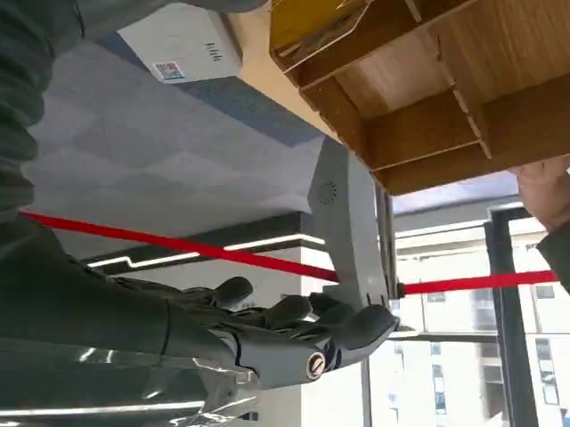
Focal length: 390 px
* **sensor-to-spot at x=143, y=270 distance (centimetres):** 479.0
* **sensor-to-brown wooden compartment tray seen at x=485, y=99 distance (centimetres):** 31.2
* **sensor-to-spot at x=341, y=203 distance (centimetres):** 145.7
